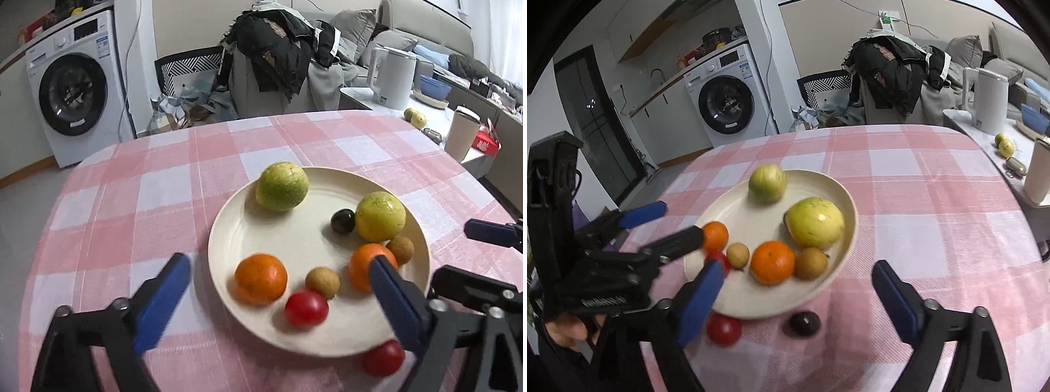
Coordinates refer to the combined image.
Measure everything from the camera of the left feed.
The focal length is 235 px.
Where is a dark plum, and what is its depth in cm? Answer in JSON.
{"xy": [343, 221], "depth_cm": 24.3}
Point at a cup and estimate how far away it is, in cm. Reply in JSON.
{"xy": [463, 134], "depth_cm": 53.7}
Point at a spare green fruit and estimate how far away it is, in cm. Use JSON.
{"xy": [415, 117], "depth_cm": 71.8}
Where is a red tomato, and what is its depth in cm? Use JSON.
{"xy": [306, 308], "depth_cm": 16.6}
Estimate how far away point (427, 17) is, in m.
1.653
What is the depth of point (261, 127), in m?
0.440
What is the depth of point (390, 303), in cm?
7.8
